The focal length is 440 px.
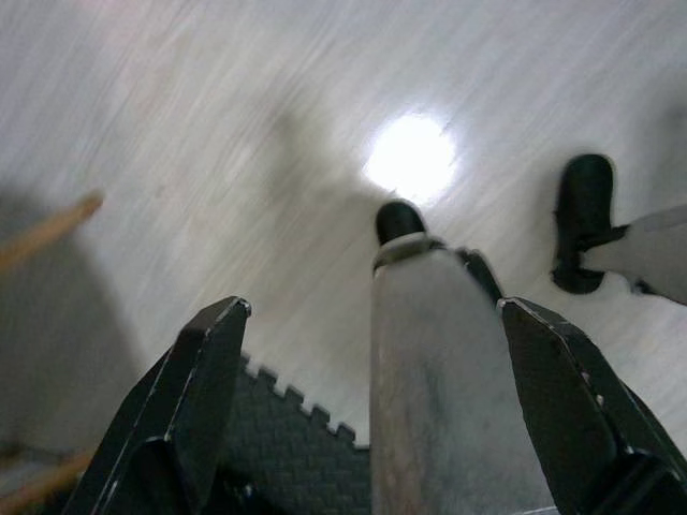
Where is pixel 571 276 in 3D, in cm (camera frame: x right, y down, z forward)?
(30.4, 2.7, 59.0)

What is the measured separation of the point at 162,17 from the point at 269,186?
0.277m

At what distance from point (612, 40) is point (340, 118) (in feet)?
1.167

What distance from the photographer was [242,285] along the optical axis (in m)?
0.676

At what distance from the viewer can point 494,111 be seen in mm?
579

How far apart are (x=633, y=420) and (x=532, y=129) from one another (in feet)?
1.899

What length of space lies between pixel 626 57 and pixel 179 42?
595mm

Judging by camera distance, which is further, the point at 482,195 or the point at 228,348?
the point at 482,195

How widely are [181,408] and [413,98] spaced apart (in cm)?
58.6

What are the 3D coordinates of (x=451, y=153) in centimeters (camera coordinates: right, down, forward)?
(14.3, -14.0, 60.0)

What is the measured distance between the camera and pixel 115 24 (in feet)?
2.047

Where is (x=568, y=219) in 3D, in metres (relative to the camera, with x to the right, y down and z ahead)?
(0.298, -0.050, 0.587)

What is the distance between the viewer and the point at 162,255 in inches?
27.21

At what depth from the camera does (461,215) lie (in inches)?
24.42

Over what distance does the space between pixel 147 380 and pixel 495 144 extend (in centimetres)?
58.8

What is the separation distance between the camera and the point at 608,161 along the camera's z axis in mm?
570

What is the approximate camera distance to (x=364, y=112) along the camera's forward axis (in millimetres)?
593

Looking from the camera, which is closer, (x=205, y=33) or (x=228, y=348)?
(x=228, y=348)

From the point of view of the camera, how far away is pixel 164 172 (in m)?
0.664

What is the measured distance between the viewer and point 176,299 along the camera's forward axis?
2.299 feet

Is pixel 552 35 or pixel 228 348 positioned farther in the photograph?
pixel 552 35
